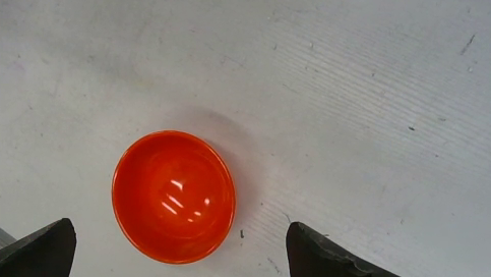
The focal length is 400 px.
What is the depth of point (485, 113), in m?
0.289
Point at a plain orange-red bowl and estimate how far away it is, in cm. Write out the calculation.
Pixel: (172, 181)
Opposite edges: (173, 131), (173, 263)
Size in pixels = 263 - 131 = 132 px
Real size: about 10.9 cm
Distance from the camera = focal length * real size / size in pixels = 400 * 10.9 / 132 = 33.0 cm
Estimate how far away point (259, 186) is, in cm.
35.9
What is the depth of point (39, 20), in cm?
42.1
